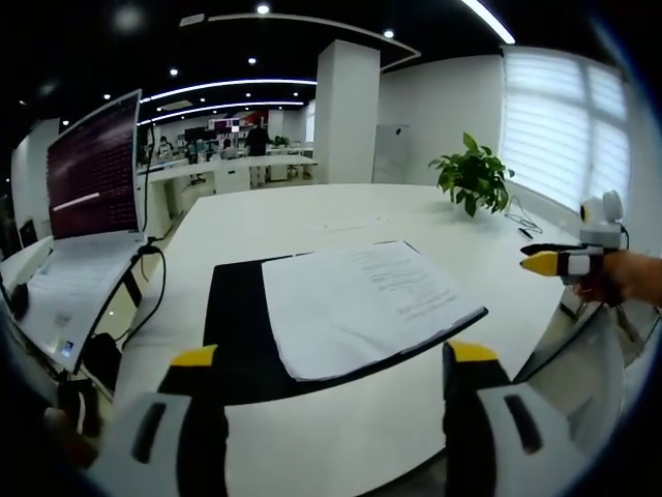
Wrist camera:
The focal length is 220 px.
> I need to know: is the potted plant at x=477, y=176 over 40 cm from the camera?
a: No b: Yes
b: Yes
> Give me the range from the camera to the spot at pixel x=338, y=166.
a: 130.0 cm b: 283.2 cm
b: 283.2 cm
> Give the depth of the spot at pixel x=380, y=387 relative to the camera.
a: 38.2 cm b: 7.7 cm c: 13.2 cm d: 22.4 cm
d: 22.4 cm
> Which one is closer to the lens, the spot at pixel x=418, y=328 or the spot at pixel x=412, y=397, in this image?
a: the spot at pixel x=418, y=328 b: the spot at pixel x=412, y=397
b: the spot at pixel x=412, y=397
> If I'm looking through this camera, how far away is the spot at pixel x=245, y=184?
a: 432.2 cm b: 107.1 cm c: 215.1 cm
c: 215.1 cm
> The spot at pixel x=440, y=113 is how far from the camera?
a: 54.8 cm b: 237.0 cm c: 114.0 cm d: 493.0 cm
b: 237.0 cm
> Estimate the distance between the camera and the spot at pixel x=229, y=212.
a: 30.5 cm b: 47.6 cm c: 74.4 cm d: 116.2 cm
c: 74.4 cm
